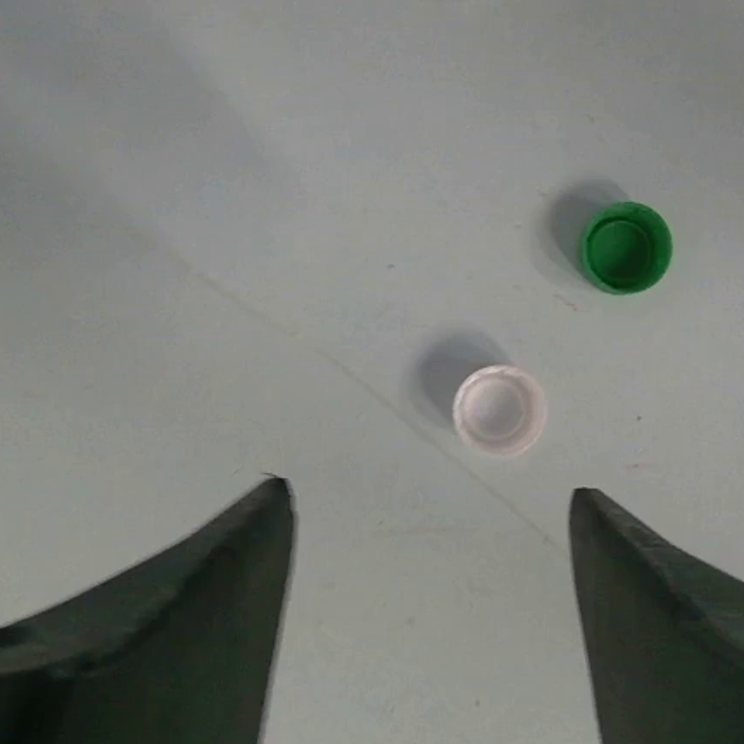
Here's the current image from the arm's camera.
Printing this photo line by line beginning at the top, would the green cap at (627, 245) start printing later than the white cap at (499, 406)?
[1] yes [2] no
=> 2
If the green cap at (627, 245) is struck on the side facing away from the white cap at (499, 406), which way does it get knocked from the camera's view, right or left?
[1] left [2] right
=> 1
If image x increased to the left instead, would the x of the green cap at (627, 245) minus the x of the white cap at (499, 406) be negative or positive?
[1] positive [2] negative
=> 2
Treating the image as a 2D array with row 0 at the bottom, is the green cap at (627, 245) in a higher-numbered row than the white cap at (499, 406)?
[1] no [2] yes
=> 2
